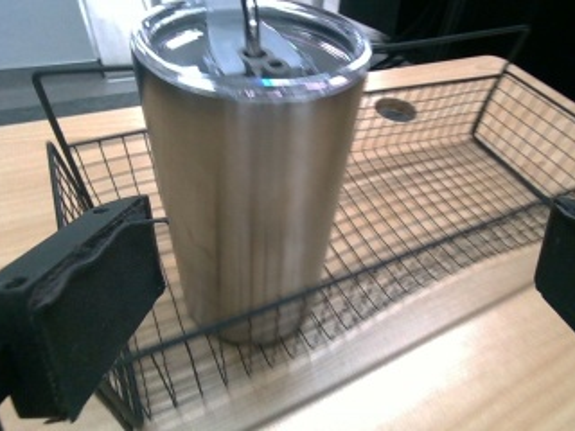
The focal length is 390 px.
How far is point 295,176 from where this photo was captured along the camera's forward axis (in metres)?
0.14

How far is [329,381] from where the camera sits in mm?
222

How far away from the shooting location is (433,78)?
0.49 m

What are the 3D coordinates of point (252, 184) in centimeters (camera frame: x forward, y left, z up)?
(14.3, 1.2, 1.1)

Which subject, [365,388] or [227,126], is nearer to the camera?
[227,126]

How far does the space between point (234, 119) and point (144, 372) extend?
0.17 metres

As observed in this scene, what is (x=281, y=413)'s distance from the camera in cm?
21.0

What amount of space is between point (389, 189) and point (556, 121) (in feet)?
0.88

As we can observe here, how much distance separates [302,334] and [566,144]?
0.38m

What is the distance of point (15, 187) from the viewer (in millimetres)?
316

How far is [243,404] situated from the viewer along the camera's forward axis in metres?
0.21

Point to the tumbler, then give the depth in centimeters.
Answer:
(252, 180), 14.2 centimeters

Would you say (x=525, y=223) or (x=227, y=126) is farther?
(x=525, y=223)

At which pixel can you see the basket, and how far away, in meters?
(502,151), 0.388 meters

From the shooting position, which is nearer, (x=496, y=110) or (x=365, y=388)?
(x=365, y=388)

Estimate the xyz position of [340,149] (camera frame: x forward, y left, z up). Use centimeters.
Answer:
(15.3, -2.1, 2.6)

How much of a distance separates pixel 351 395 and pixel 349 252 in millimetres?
103

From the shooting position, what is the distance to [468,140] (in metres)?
0.40

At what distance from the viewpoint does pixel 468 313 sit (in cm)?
25.5
